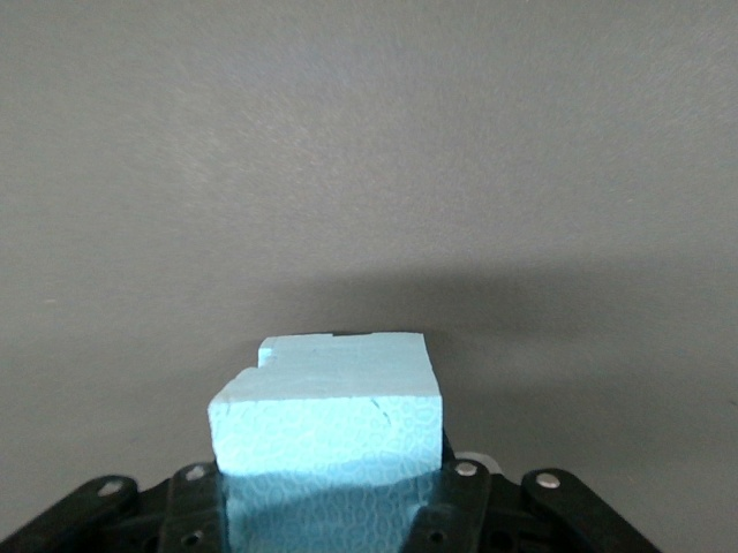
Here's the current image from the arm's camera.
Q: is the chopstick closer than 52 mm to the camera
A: Not in the image
Q: Pixel 160,298 — depth in mm?
A: 184 mm
Q: Any block in view?
A: Yep
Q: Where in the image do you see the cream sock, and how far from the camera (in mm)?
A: Not found
Q: please estimate depth for pixel 167,57
I need it in mm.
A: 174 mm
